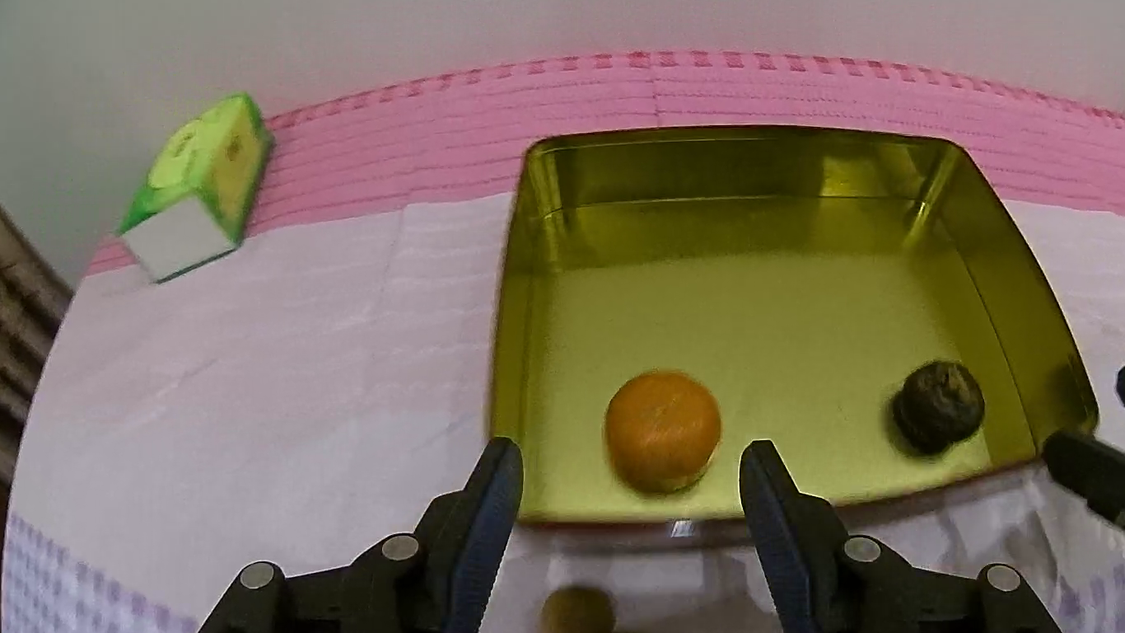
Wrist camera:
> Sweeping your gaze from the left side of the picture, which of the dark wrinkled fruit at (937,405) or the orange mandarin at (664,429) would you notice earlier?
The orange mandarin
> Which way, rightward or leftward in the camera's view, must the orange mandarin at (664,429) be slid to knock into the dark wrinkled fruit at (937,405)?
Rightward
